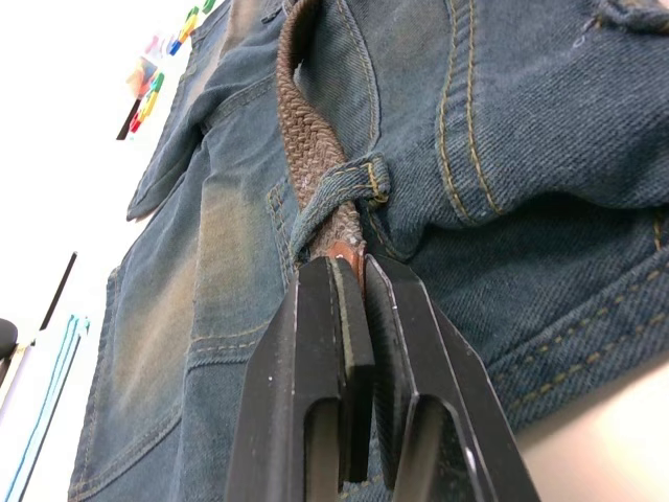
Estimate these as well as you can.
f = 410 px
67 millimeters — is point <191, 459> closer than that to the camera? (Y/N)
N.

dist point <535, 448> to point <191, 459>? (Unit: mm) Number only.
132

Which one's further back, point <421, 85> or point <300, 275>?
point <421, 85>

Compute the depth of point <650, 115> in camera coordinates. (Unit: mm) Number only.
73

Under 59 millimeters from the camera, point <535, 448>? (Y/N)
N.

